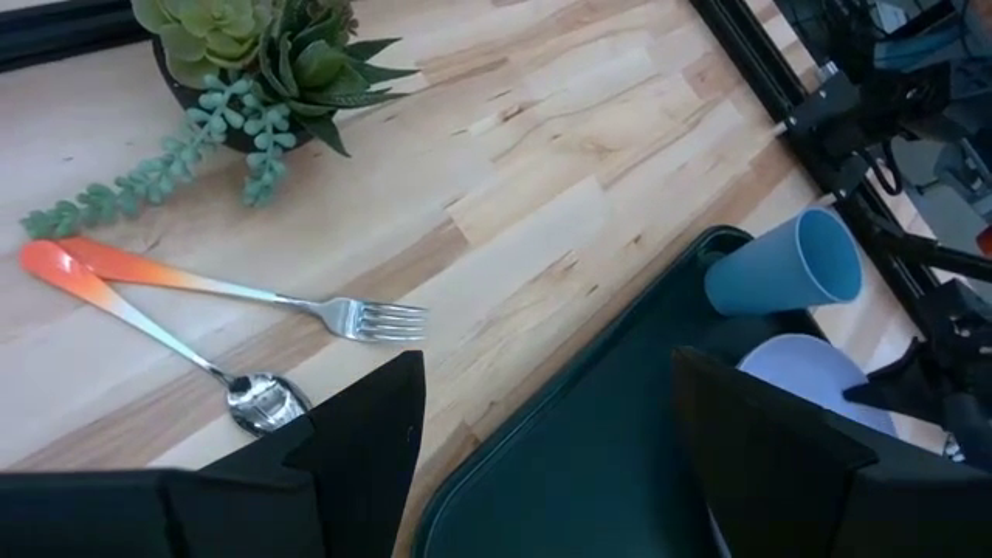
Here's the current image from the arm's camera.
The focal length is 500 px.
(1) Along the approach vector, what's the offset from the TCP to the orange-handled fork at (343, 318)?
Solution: Roughly 19.7 cm ahead of the tips.
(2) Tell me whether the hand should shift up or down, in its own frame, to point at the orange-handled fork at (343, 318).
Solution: It's down.
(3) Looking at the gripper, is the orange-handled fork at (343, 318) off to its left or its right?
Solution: For the orange-handled fork at (343, 318), it's left.
